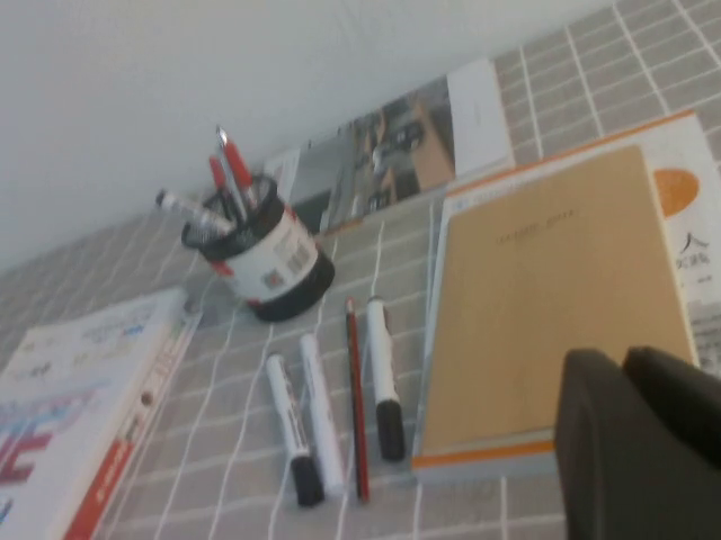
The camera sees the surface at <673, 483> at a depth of 73 millimetres.
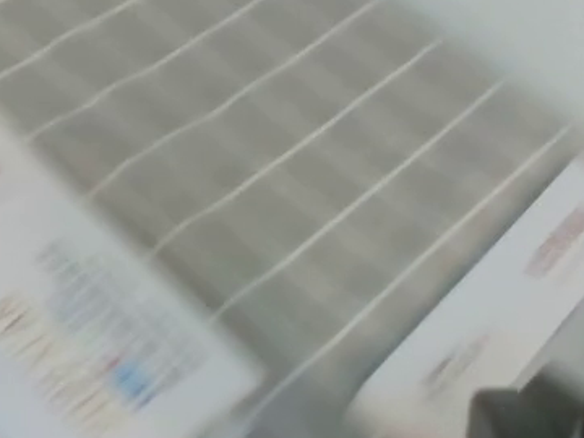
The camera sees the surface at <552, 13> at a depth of 578 millimetres.
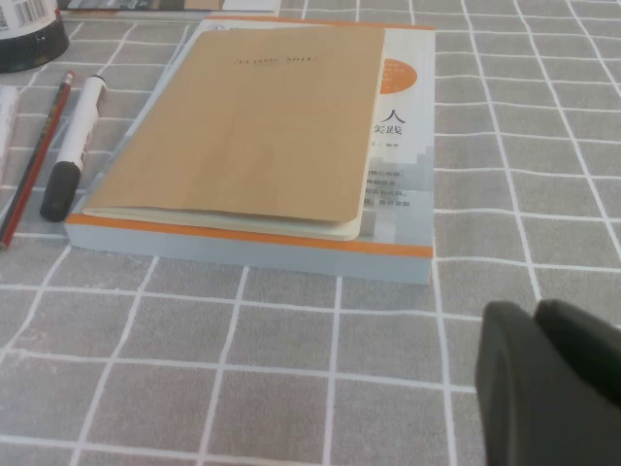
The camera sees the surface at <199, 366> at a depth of 255 millimetres.
